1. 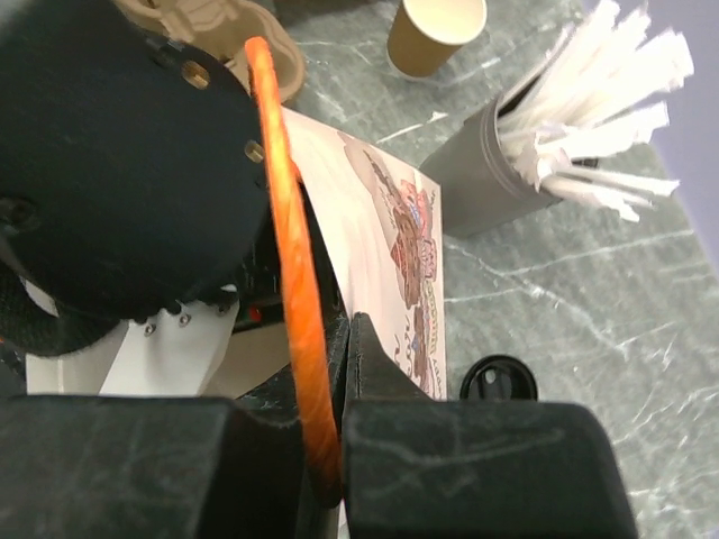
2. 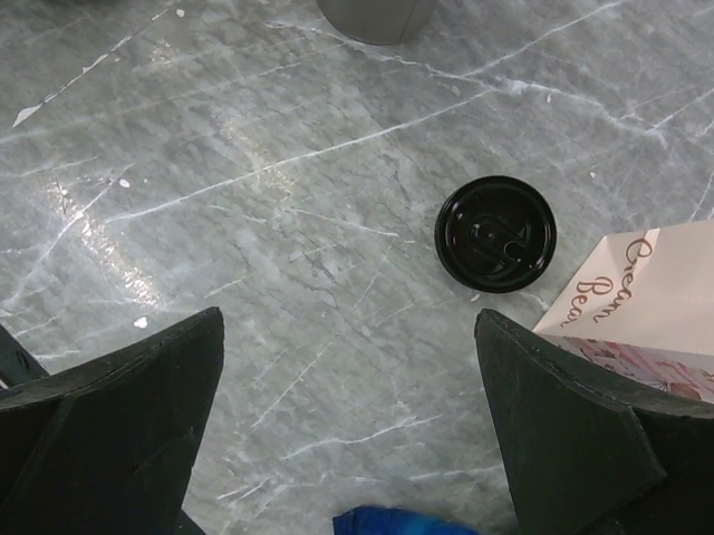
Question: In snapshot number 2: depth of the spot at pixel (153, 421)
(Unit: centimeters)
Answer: Approx. 10.0 centimeters.

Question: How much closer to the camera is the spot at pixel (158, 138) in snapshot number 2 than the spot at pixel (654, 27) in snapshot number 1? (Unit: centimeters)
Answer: 20.9 centimeters.

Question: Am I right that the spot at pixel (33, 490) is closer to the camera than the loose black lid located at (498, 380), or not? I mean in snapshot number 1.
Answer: Yep.

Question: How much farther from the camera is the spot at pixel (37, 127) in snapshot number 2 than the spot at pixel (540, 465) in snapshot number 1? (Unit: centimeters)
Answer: 29.6 centimeters.

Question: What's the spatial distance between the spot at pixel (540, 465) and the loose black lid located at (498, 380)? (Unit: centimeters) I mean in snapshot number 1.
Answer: Approx. 47.6 centimeters.

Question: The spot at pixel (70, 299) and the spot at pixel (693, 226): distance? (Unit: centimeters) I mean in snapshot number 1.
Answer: Approx. 72.7 centimeters.

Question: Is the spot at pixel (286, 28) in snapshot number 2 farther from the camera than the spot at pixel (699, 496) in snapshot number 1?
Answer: Nope.

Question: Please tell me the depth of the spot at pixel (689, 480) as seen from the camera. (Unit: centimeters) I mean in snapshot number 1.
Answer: Approx. 53.9 centimeters.

